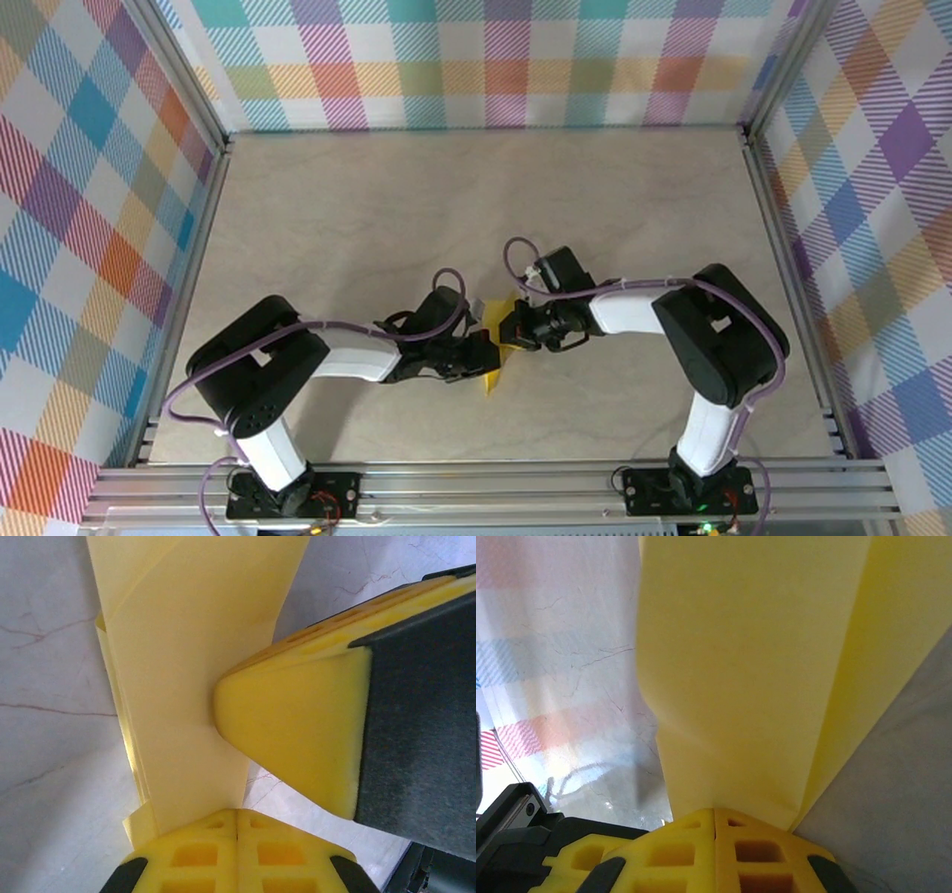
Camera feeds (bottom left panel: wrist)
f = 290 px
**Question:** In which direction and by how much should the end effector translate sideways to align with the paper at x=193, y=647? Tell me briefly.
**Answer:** Probably 1.0 centimetres to the left.

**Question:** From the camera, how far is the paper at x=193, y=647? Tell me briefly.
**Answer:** Maybe 6.9 centimetres.

